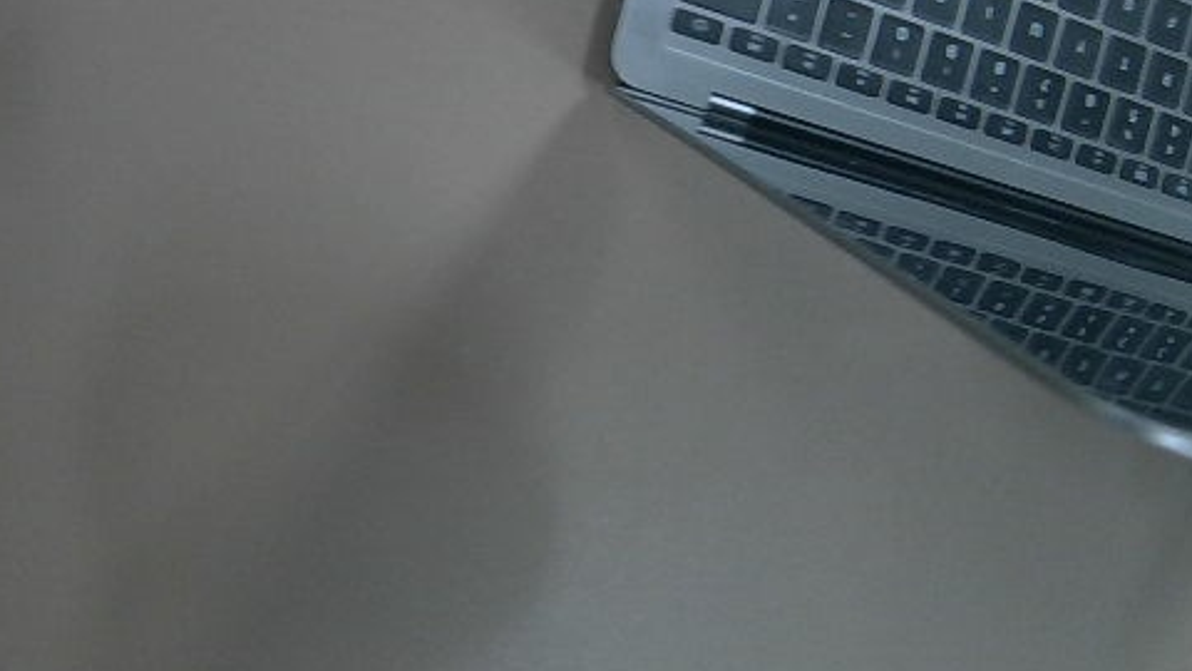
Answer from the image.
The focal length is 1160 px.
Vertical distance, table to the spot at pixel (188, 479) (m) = 0.000
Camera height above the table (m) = 0.317
